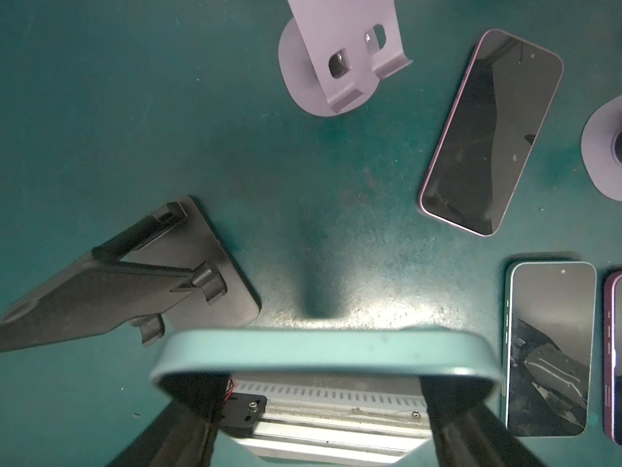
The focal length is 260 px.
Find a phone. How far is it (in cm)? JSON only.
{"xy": [512, 75], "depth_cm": 21.4}
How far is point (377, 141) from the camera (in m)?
0.222
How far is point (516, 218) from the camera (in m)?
0.227
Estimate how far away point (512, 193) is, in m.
0.220
